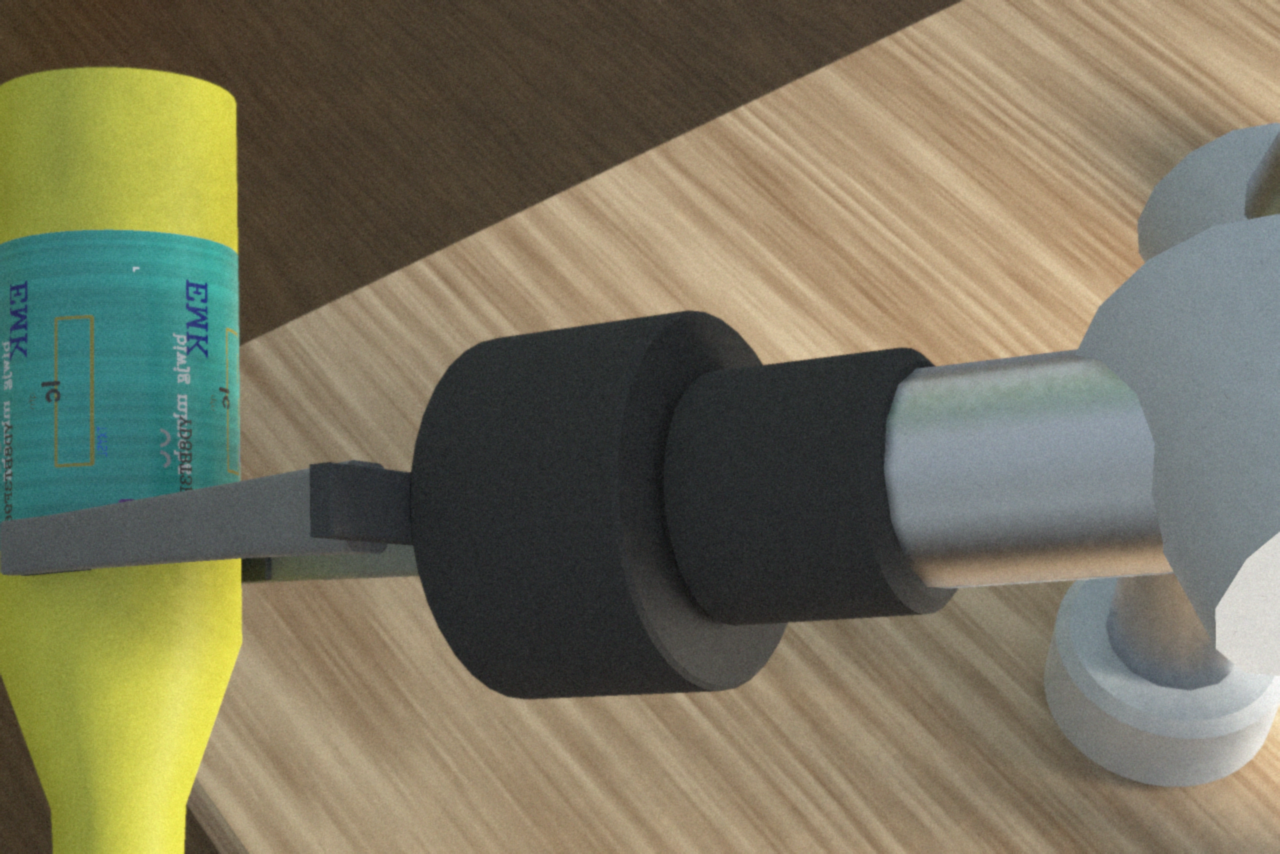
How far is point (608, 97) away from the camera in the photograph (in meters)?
2.095

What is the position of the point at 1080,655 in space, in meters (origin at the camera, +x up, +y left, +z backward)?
(-0.072, -0.140, -0.713)

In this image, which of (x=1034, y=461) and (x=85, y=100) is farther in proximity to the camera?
(x=85, y=100)

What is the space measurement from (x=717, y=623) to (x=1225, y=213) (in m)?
0.208

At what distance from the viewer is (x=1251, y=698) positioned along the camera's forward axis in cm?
70.3

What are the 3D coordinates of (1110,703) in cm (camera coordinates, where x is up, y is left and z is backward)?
(-8.6, -14.7, -70.3)

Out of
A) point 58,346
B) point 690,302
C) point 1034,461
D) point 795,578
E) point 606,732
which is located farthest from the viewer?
point 690,302

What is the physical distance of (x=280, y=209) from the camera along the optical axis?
1990 mm

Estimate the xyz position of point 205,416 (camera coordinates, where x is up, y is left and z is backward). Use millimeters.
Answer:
(3, 105, -545)

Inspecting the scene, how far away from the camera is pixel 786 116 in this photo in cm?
94.2

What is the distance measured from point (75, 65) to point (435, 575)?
69.81 inches

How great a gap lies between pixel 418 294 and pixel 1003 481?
486 mm

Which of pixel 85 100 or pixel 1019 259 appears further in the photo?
pixel 1019 259

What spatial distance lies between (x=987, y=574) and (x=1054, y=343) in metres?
0.441

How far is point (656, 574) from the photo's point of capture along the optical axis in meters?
0.445

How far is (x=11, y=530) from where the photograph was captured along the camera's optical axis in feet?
1.714

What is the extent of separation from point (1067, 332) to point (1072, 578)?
445mm

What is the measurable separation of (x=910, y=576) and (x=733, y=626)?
52mm

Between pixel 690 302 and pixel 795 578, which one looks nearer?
pixel 795 578

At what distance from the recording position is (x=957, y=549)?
423 mm

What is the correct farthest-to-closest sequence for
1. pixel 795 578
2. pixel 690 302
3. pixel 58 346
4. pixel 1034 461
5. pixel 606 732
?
pixel 690 302 → pixel 606 732 → pixel 58 346 → pixel 795 578 → pixel 1034 461

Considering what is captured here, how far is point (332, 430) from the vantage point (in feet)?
2.699

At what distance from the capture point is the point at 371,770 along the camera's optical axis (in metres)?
0.724
